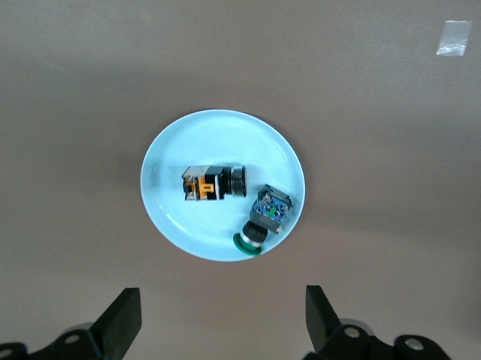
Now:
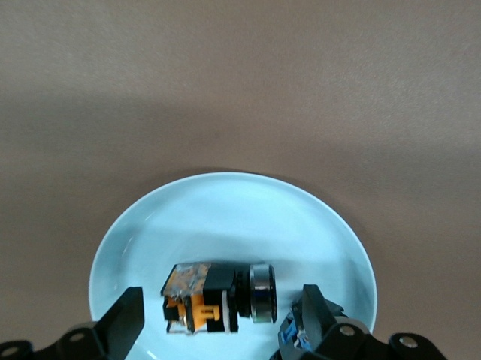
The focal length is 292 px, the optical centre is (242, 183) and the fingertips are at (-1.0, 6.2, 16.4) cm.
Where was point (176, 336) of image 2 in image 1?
[189, 202]
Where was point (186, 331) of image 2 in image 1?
[195, 199]
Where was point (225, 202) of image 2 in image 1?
[218, 129]
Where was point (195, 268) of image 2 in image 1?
[201, 167]
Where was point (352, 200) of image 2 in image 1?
[294, 130]
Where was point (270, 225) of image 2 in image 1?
[244, 143]
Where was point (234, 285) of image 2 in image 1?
[222, 173]
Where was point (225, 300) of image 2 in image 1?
[216, 180]
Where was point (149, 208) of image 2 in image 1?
[173, 131]
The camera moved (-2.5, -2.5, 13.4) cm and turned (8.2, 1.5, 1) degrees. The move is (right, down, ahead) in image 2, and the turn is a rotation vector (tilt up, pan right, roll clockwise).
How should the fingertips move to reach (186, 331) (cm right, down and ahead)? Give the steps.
Same point in image 1: (195, 199)
Lens distortion: small
Without the rotation = (195, 199) rotated by (-8.2, -1.5, -1) degrees = (187, 243)
Disparity in y = 243 - 331 = -88 px
Pixels from centre = 243 - 183 = 60 px
Depth = (focal length · move down - pixels from centre · move ahead) / disparity = (292 · (-2.5) - 60 · 13.4) / (-88) = (-730 - 804) / (-88) = -1534 / (-88) = 17.4 cm
Right of the camera = (x - centre x) · depth / focal length = (186 - 242) · 17.4 / 292 = -3.3 cm
Down from the camera = (y - centre y) · depth / focal length = (331 - 183) · 17.4 / 292 = 8.8 cm
From the fingertips = (right, down, depth) - fingertips = (-3.3, 8.8, 17.4) - (-1.0, 6.2, 16.4) = (-2.3, 2.6, 1.0) cm
Is that point where the fingertips would close? no
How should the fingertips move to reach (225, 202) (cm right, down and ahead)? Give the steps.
Same point in image 1: (218, 129)
Lens distortion: small
Without the rotation = (218, 129) rotated by (-8.2, -1.5, -1) degrees = (210, 172)
Disparity in y = 172 - 202 = -30 px
Pixels from centre = 172 - 183 = -11 px
Depth = (focal length · move down - pixels from centre · move ahead) / disparity = (292 · (-2.5) - (-11) · 13.4) / (-30) = (-730 - (-147.4)) / (-30) = -582.6 / (-30) = 19.4 cm
Right of the camera = (x - centre x) · depth / focal length = (225 - 242) · 19.4 / 292 = -1.1 cm
Down from the camera = (y - centre y) · depth / focal length = (202 - 183) · 19.4 / 292 = 1.3 cm
From the fingertips = (right, down, depth) - fingertips = (-1.1, 1.3, 19.4) - (-1.0, 6.2, 16.4) = (-0.1, -4.9, 3.0) cm
Is that point where the fingertips would close? no
